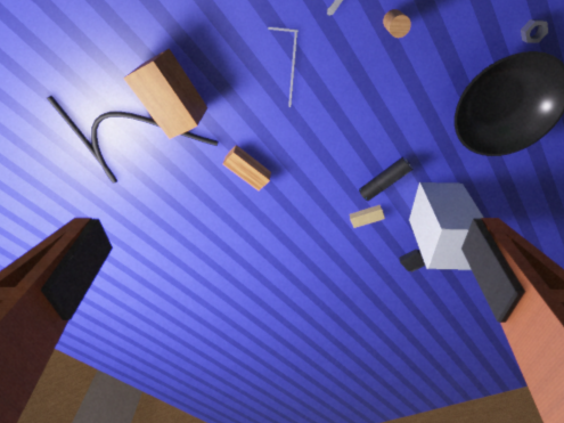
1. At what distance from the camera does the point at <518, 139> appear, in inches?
Around 15.1 inches.
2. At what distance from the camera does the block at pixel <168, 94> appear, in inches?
Around 13.8 inches.
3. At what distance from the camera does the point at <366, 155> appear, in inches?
Around 17.1 inches.
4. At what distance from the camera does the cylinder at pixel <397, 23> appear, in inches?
Around 12.2 inches.
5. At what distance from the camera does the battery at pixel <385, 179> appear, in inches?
Around 17.0 inches.
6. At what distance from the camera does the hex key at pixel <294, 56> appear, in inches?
Around 14.2 inches.
